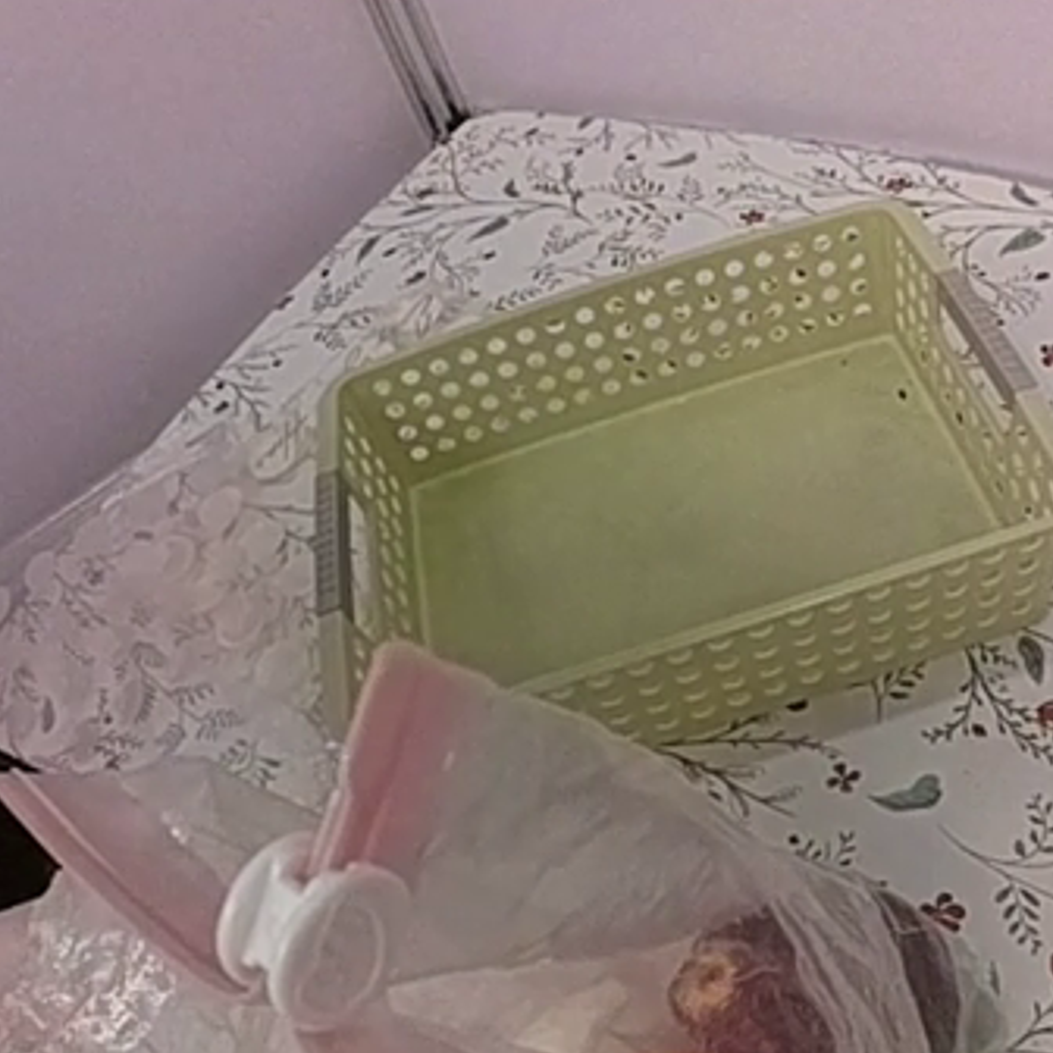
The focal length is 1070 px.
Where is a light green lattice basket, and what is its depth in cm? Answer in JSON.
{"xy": [734, 481], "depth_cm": 50.1}
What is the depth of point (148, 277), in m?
0.663
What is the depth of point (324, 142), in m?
0.746
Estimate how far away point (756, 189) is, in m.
0.627
